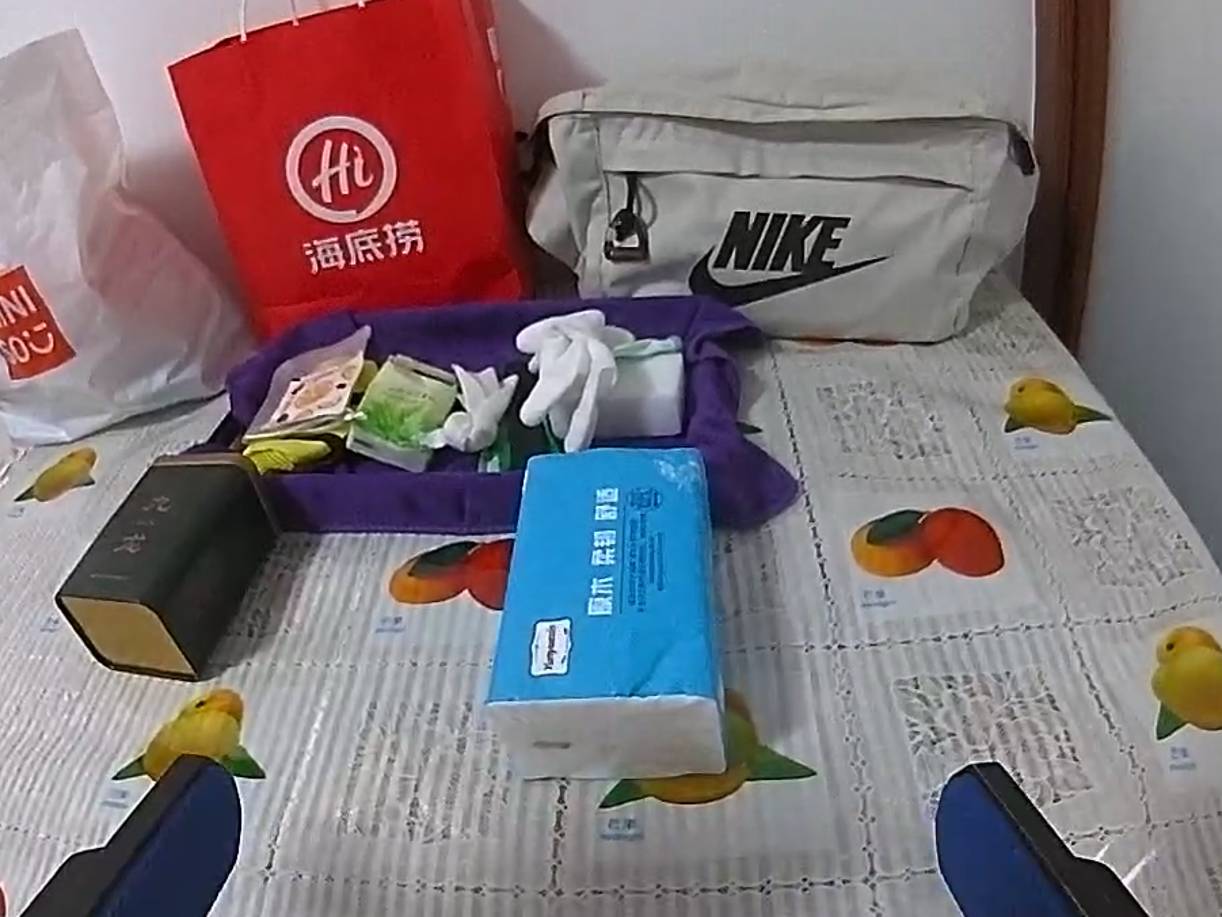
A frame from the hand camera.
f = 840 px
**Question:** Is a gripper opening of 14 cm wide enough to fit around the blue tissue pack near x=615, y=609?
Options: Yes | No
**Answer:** Yes

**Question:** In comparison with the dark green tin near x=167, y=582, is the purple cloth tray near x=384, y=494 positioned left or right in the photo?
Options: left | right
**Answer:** right

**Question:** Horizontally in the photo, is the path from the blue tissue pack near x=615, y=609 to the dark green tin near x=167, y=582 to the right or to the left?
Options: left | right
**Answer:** left

